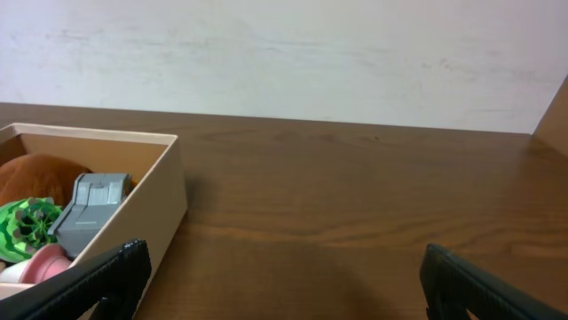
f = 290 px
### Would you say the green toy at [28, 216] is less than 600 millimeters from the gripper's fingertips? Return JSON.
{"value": true}

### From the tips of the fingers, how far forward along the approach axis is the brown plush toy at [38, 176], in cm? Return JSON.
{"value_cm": 16.5}

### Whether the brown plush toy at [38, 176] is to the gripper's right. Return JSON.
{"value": false}

